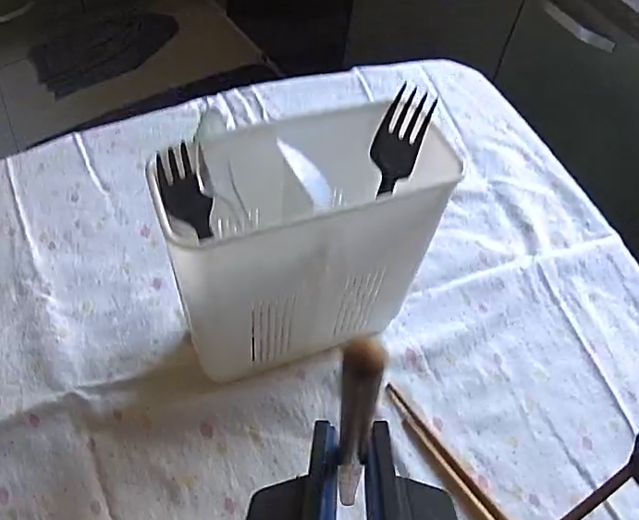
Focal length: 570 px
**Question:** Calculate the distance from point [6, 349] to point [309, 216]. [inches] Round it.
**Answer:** About 10 inches apart.

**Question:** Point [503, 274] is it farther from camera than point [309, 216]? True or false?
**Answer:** true

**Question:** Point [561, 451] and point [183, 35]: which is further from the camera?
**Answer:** Point [183, 35] is the more distant one.

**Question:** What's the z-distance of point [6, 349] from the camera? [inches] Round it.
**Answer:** Around 14 inches.

